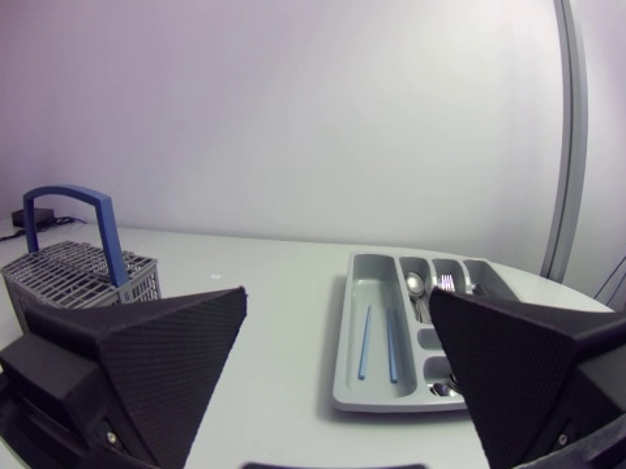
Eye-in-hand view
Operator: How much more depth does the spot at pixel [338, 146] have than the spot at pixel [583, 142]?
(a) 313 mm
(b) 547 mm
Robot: (a) 313 mm
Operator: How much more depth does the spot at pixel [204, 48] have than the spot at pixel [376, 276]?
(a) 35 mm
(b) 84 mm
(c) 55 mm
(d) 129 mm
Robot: (d) 129 mm
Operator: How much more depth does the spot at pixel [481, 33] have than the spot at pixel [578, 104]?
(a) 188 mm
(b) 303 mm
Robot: (a) 188 mm
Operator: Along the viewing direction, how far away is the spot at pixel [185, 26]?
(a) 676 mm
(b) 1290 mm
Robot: (a) 676 mm
